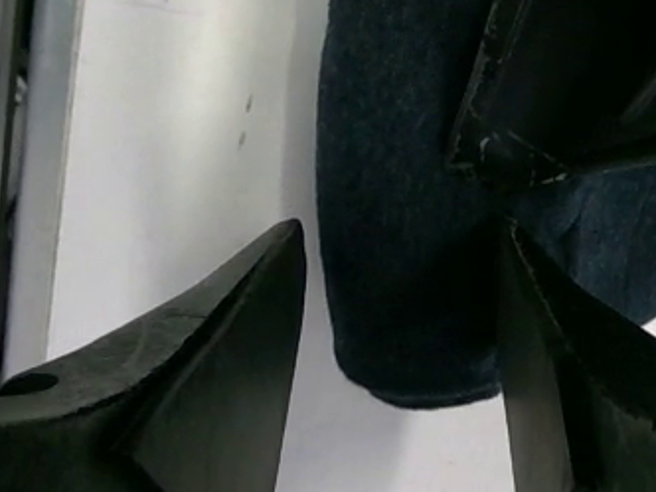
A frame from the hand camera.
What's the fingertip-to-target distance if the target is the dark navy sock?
0.4 cm.
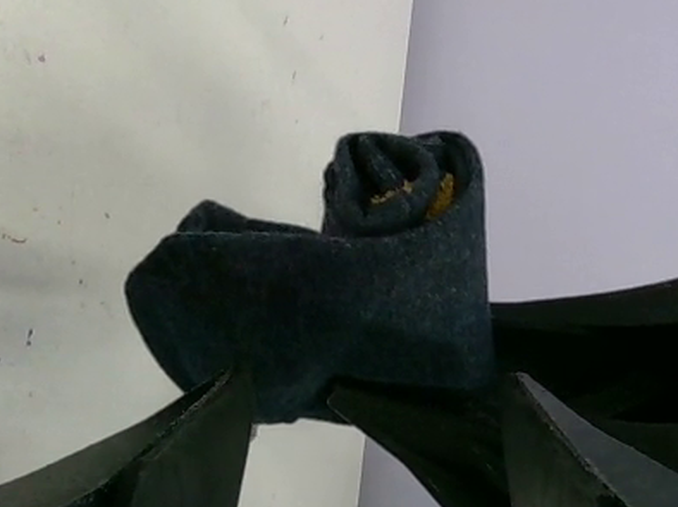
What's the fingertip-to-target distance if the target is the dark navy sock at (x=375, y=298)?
2.1 cm.
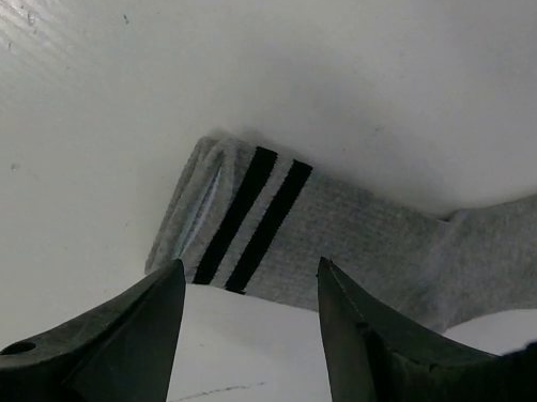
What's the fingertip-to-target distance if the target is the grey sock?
5.5 cm.
